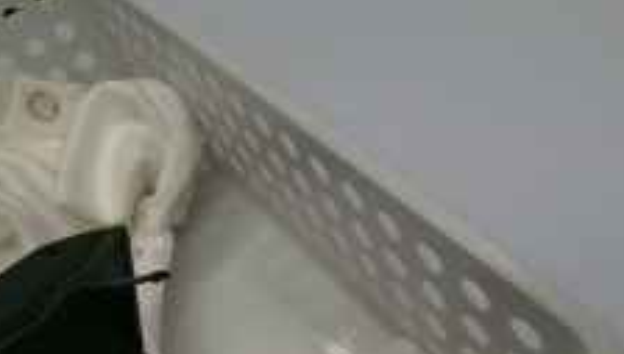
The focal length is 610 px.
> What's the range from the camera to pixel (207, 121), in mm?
252
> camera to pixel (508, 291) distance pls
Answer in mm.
122
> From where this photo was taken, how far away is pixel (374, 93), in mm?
296
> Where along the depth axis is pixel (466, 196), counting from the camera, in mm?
238
